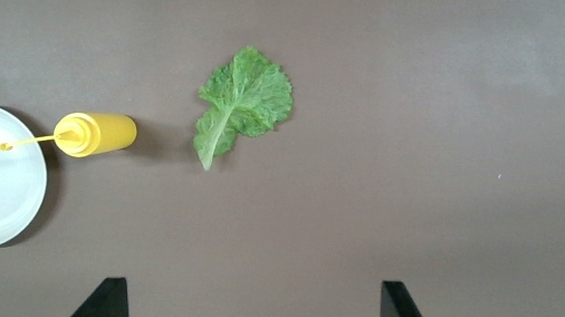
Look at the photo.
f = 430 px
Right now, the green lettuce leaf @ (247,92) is 44 cm from the gripper tips.
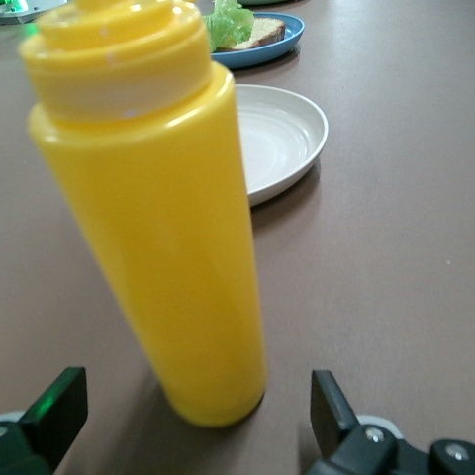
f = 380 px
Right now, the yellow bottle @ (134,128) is 12 cm from the gripper tips.
